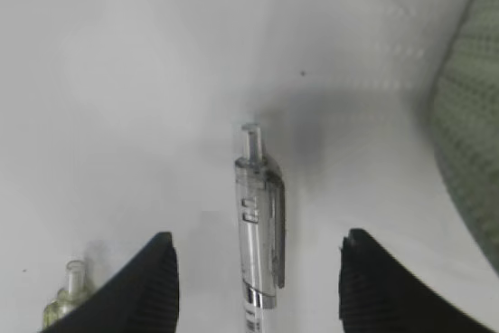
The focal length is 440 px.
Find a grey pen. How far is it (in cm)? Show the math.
Location: (258, 178)
Edge pixels: (241, 255), (284, 252)
Size in pixels = √((284 − 241)² + (255 − 252)²) = 43 px
True size ≈ 1.4 cm
Depth = focal length × true size / size in pixels = 440 × 1.4 / 43 = 14.3 cm
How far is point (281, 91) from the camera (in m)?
0.137
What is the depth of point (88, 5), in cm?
12.6
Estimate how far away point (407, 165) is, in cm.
14.6
